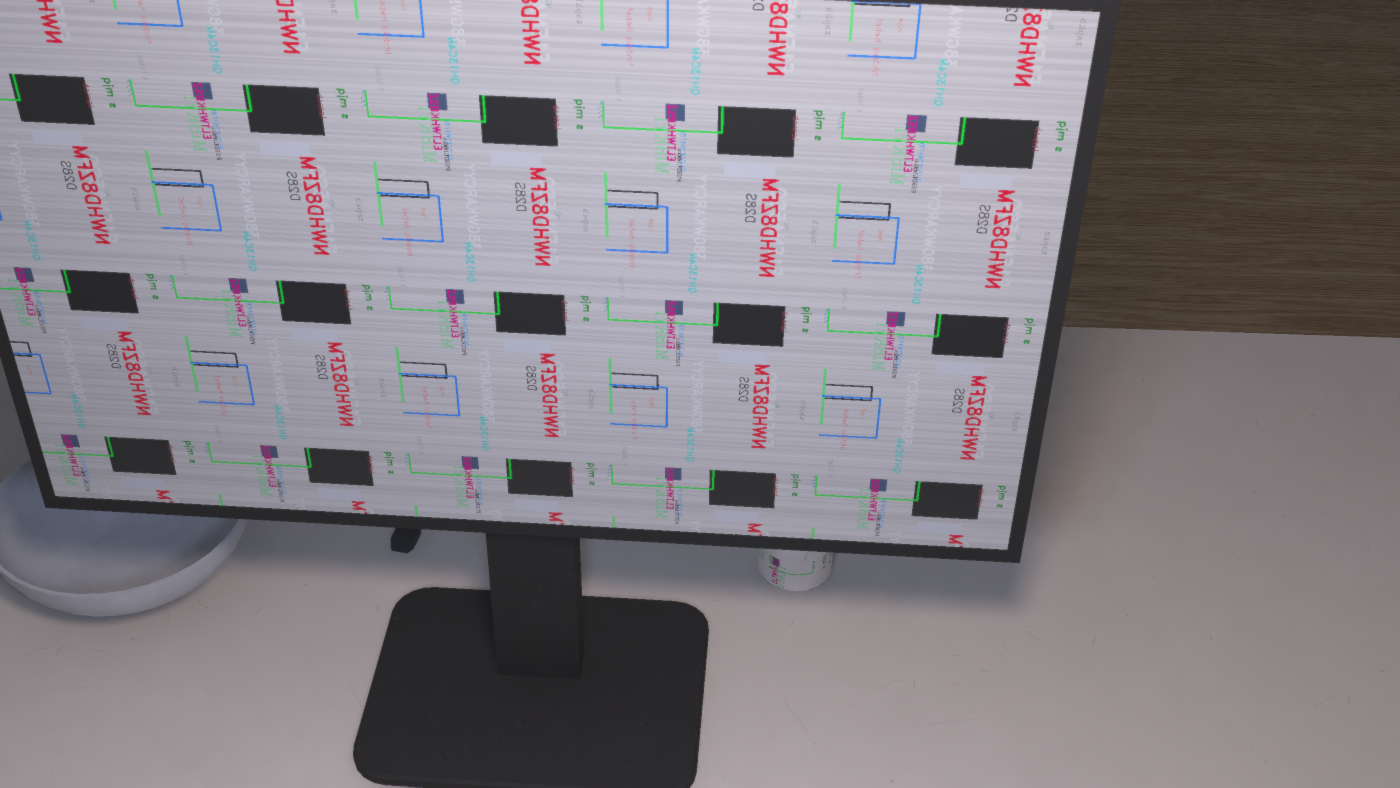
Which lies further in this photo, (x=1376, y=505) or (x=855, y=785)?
(x=1376, y=505)

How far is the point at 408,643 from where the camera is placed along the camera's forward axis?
1171mm

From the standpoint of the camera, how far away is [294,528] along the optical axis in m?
1.27

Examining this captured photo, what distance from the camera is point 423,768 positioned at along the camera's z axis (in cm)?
108.8

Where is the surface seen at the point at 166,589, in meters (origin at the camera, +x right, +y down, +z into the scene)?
(-0.357, 0.131, 1.155)

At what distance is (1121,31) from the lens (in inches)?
142.57

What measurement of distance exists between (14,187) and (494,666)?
439 millimetres

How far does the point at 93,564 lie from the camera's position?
123.4 centimetres

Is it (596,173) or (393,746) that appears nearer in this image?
(596,173)

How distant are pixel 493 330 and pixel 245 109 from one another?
7.02 inches

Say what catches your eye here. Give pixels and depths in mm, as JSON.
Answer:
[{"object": "plug", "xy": [404, 539], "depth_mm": 1253}]

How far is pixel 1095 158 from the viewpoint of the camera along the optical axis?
3.21 meters

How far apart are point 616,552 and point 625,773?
211mm

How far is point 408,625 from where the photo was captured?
3.884ft

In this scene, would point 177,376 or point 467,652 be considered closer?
point 177,376

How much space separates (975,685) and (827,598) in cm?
12.4

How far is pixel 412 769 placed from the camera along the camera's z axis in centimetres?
108.7

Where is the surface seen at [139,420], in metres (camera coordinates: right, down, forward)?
(-0.330, 0.016, 1.018)
